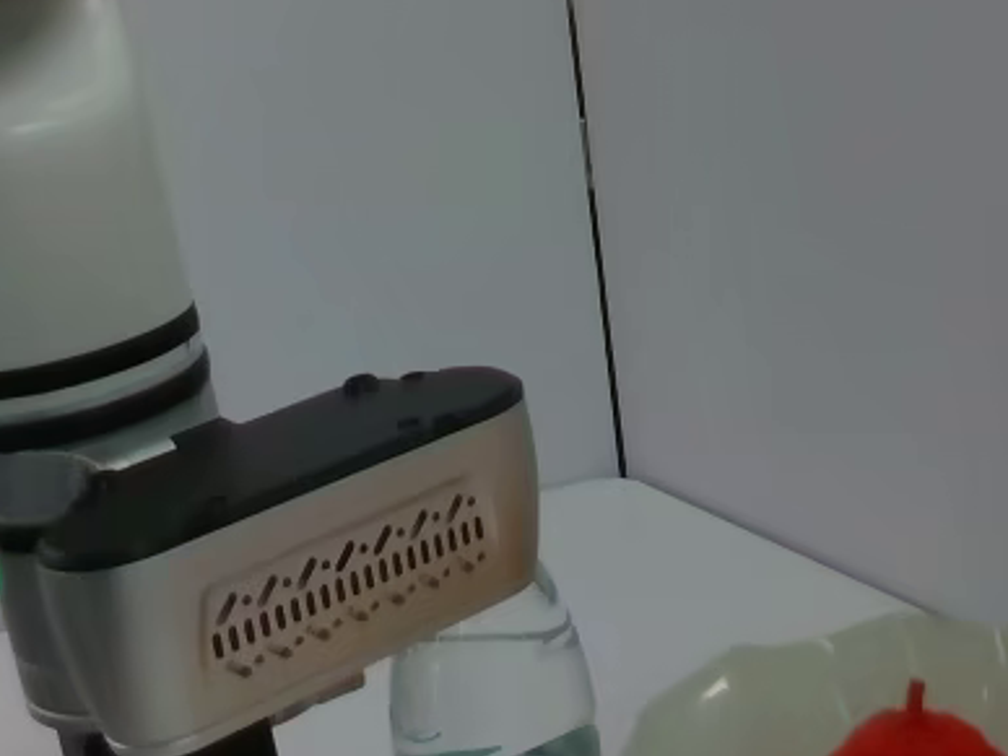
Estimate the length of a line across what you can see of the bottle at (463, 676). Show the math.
Real size: about 5.7 cm
Endpoints: (390, 676), (588, 676)
Size in the image = 588 - 390 = 198 px
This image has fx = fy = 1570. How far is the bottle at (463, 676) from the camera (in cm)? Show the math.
Distance = focal length * real size / size in the image = 1570 * 5.7 / 198 = 45.2 cm
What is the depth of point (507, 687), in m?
0.442
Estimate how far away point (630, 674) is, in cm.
71.3
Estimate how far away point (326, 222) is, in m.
0.930
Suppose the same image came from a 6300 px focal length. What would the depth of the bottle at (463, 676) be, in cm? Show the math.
Distance = focal length * real size / size in the image = 6300 * 5.7 / 198 = 181.4 cm
